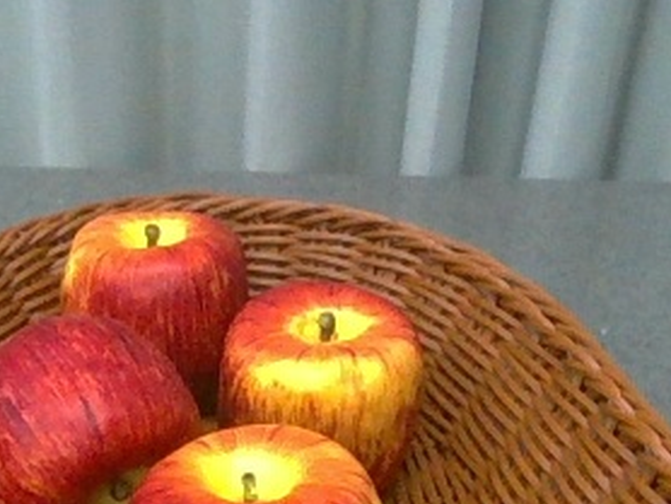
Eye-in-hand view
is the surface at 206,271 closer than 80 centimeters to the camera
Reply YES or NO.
YES
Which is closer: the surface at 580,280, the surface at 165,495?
the surface at 165,495
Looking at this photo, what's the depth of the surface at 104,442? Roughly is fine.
25 centimeters
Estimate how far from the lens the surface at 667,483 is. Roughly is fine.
26 centimeters
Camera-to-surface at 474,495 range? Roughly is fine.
32 centimeters
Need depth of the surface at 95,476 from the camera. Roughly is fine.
25 centimeters
